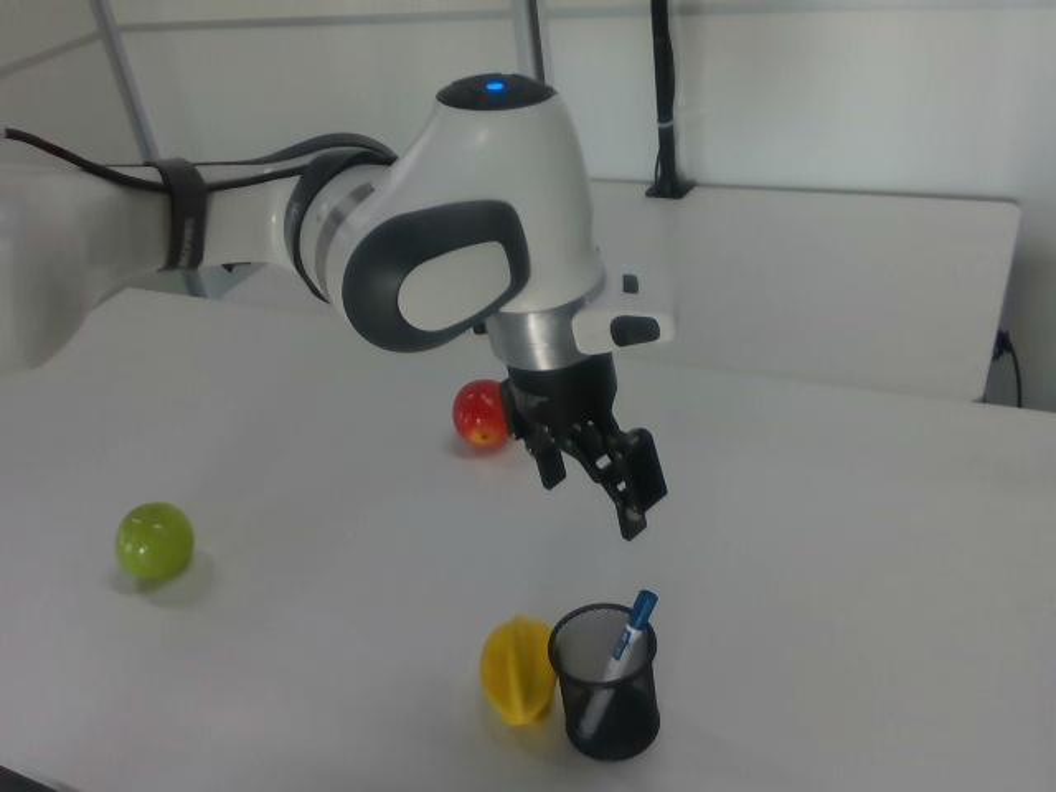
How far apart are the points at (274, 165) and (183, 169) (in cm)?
5.7
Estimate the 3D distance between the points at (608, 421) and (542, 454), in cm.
10.6
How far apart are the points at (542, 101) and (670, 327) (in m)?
0.167
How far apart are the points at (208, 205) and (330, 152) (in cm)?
8.4
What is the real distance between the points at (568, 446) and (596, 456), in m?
0.021
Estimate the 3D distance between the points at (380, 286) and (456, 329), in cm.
5.8
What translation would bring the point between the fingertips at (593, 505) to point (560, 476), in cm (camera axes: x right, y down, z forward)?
-2.5, -2.1, 3.0
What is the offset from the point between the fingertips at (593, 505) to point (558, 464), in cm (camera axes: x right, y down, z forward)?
-2.7, -3.1, 2.3
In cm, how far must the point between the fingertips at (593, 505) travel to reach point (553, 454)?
5.2
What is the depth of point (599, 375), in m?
0.683
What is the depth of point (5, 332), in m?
0.459
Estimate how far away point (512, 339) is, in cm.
64.7
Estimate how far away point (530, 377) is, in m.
0.673
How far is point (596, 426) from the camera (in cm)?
70.0
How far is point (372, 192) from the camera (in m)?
0.571
